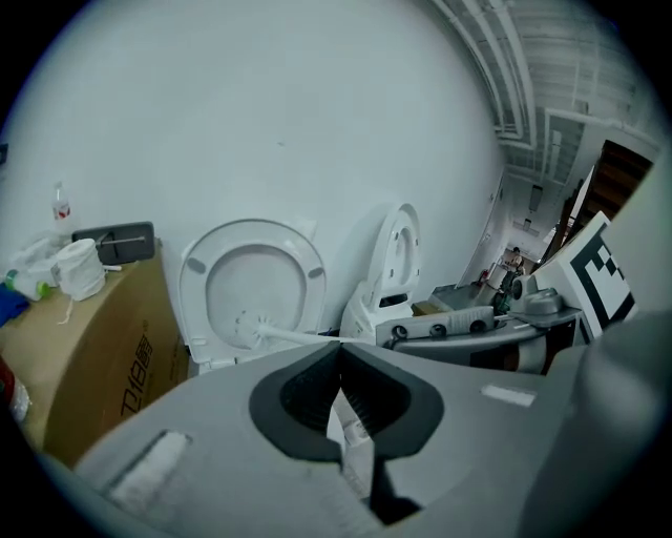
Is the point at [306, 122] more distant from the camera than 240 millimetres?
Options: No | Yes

Yes

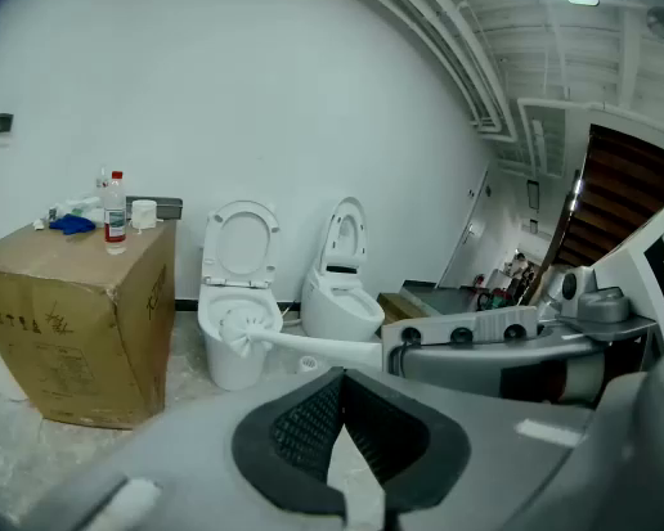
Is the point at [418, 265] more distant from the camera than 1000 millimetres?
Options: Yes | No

Yes

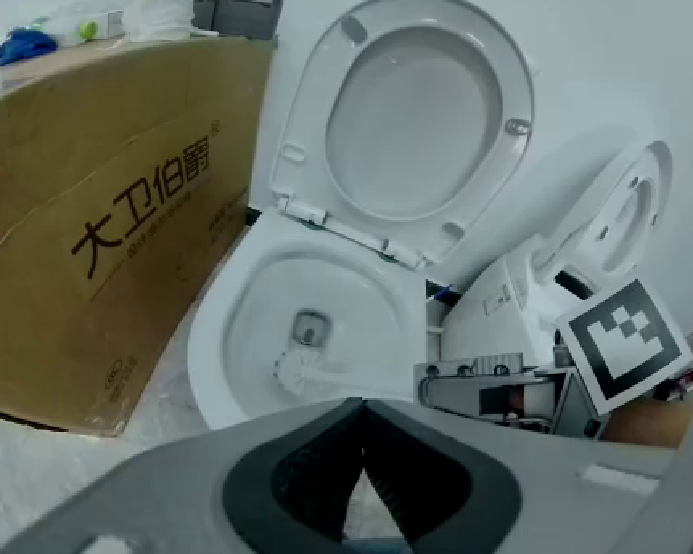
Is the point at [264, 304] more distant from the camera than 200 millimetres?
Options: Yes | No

Yes

